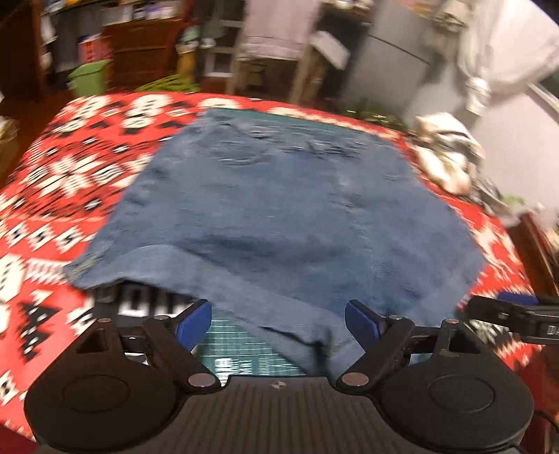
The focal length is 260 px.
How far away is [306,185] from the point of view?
308 millimetres

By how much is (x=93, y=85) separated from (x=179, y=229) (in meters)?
1.664

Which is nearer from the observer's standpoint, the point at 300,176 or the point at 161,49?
the point at 300,176

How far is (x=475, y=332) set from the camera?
261 millimetres

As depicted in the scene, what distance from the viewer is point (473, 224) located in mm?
400

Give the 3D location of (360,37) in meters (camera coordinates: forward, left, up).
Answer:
(1.156, -0.487, 1.249)

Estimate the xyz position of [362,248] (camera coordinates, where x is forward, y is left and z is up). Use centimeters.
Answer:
(27.2, -8.9, -0.6)

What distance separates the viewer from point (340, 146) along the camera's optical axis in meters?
0.388

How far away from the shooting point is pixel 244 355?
0.192 meters

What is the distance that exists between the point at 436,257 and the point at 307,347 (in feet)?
0.722

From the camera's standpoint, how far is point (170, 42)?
1.114 metres

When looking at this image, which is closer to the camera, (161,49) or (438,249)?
(438,249)

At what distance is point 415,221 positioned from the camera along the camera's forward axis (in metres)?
0.328

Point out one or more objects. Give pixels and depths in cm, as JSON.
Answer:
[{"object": "red patterned tablecloth", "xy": [70, 181], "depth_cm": 24.4}, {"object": "denim shorts", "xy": [280, 224], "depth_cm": 26.5}, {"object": "green bin", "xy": [89, 76], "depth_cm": 100.5}, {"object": "green cutting mat", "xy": [237, 345], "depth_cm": 19.6}]

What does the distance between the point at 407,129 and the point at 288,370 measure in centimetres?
184.1

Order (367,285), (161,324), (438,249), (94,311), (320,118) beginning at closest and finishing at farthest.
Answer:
(161,324), (94,311), (367,285), (438,249), (320,118)

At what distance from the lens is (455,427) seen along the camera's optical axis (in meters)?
0.037

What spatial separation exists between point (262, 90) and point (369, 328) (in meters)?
1.763
